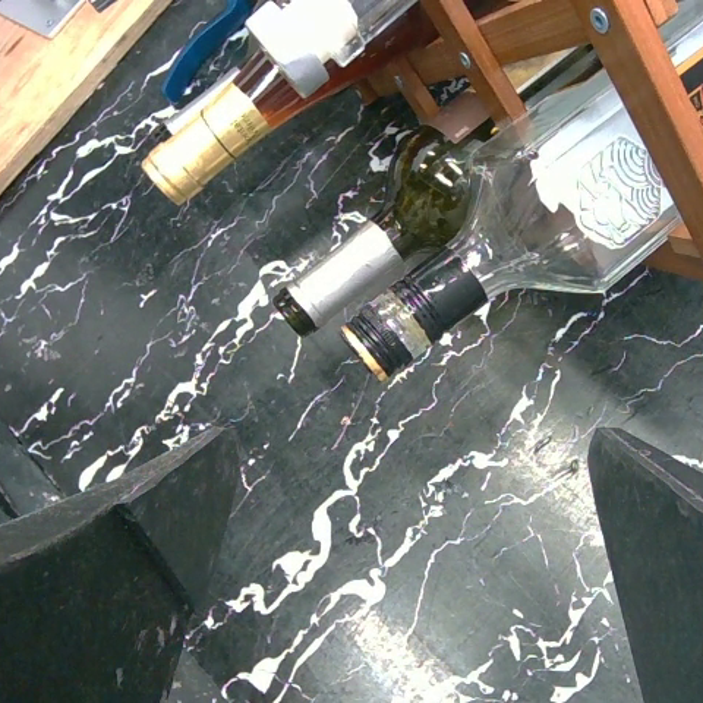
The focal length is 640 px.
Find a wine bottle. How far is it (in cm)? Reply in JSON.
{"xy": [418, 223], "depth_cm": 33.3}
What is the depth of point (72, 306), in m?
0.471
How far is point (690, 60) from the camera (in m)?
0.228
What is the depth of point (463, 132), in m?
0.315
